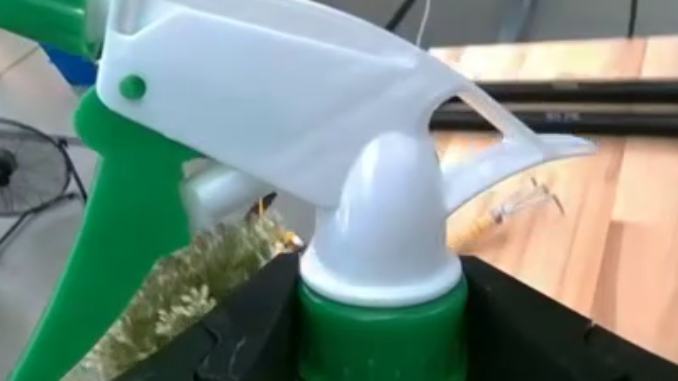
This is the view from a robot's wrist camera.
From the spot at pixel (470,263), how far is the spot at pixel (363,100)?
A. 37mm B. 78mm C. 339mm D. 163mm

A

the spot at pixel (363,100) vs the spot at pixel (492,139), which is further away
A. the spot at pixel (492,139) B. the spot at pixel (363,100)

A

Tell me the distance from the camera to the spot at pixel (675,204).
A. 980mm B. 1970mm C. 488mm

C

100mm: is the spot at pixel (422,317) farther than that from the camera?
A. No B. Yes

A

